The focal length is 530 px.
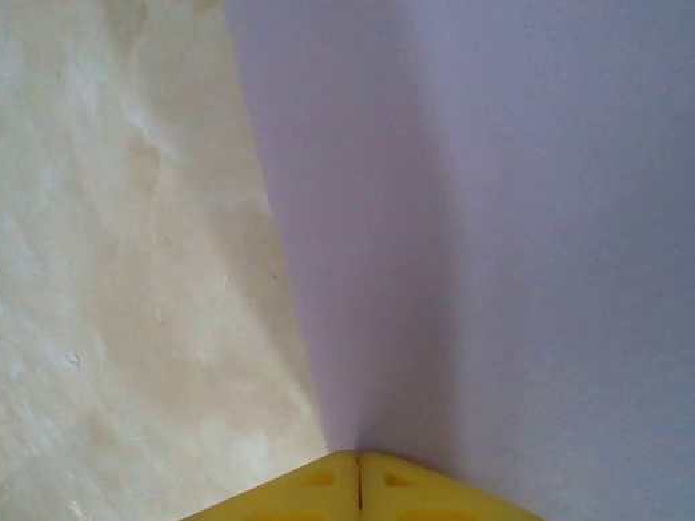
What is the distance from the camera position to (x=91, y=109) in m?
0.115

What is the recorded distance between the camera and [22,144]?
0.136 metres

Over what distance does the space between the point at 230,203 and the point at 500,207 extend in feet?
0.166

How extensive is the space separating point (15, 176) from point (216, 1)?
89 mm

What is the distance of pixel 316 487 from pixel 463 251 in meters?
0.040

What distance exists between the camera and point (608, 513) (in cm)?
6.9

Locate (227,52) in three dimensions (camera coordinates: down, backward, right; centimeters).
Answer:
(-3.5, -8.9, -2.0)

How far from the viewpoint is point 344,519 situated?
0.066 m

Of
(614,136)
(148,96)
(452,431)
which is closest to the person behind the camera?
(614,136)

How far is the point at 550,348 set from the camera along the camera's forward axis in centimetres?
6.9

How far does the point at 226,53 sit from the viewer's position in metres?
0.089

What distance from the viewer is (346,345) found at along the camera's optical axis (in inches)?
3.50

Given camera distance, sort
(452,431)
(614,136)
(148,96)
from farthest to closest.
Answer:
(148,96) > (452,431) > (614,136)

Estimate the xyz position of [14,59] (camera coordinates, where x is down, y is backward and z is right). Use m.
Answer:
(-0.049, -0.129, -0.081)

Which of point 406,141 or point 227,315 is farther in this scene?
point 227,315

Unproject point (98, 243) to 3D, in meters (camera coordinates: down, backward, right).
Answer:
(-0.004, -0.126, -0.060)

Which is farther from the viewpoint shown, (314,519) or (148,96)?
(148,96)

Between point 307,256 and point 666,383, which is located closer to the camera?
point 666,383

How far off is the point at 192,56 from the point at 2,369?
14.8cm

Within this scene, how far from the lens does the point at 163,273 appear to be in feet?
0.374

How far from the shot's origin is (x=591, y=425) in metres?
0.068

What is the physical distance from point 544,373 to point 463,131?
0.112 ft
